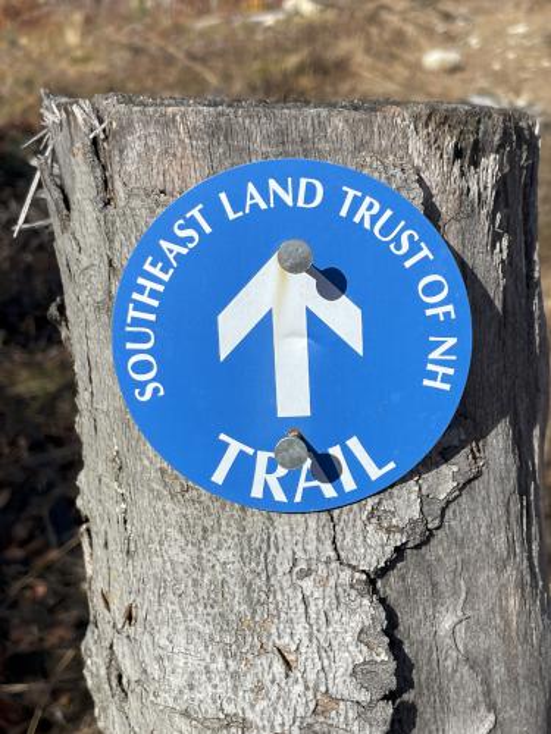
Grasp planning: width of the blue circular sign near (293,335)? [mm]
100 millimeters
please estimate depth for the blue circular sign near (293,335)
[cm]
41.8 centimeters
